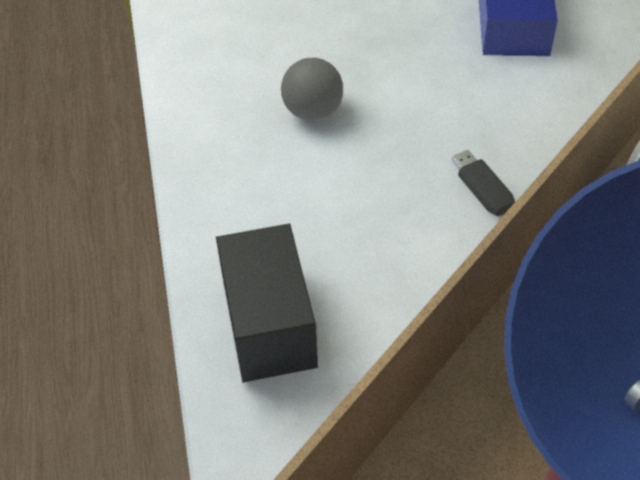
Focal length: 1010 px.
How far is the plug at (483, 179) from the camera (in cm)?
62.7
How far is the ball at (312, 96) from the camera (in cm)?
62.5
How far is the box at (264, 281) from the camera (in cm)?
52.9
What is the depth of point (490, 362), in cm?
52.6
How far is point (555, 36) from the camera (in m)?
0.689
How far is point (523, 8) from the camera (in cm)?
66.1
